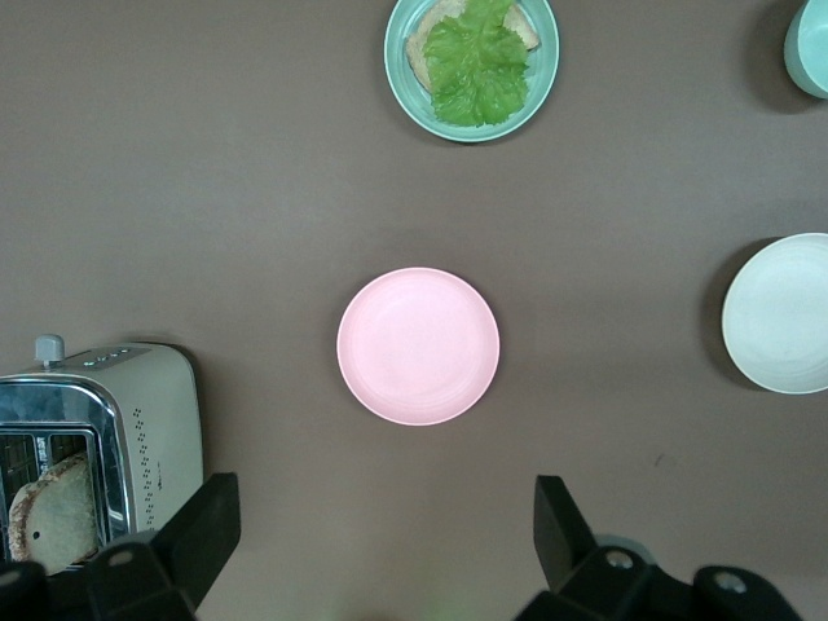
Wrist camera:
Given the light blue plate at x=415, y=100, is the pink plate at x=418, y=343 down or up from it in the picture?
Answer: down
Is the width of the pink plate at x=418, y=343 under 400 millimeters?
Answer: yes
